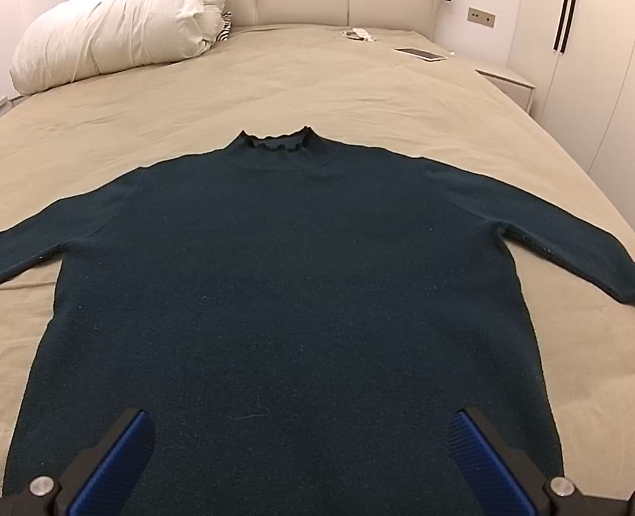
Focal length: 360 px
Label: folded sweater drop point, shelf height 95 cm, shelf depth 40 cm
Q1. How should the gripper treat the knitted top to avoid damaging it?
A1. Grip gently, don't stretch it

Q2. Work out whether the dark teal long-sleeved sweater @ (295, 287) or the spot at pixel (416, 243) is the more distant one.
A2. The spot at pixel (416, 243).

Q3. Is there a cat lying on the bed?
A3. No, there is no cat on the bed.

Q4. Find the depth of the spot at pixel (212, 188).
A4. 0.415 m.

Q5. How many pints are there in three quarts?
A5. There are six pints in three quarts.

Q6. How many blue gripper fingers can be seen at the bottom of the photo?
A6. Two

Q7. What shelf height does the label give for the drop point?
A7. 95 cm

